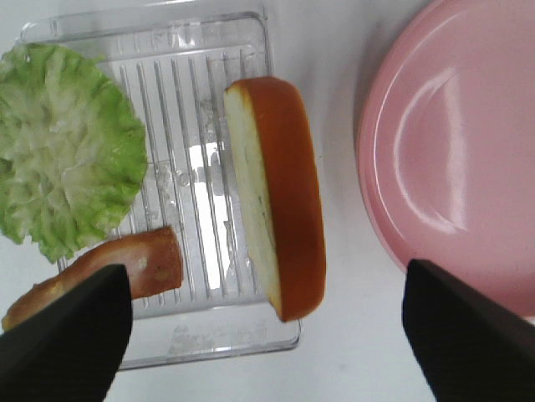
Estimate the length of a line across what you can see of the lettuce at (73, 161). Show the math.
Real size ≈ 11.4 cm
Edge pixels: (73, 51), (73, 255)
Size in the image = 255 - 51 = 204 px
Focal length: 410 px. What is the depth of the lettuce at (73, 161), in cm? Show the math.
Depth = focal length * real size / size in the image = 410 * 11.4 / 204 = 22.9 cm
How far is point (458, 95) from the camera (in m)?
0.267
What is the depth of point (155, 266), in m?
0.279
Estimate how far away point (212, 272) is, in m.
0.286
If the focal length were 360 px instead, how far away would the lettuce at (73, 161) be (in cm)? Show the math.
Depth = focal length * real size / size in the image = 360 * 11.4 / 204 = 20.1 cm
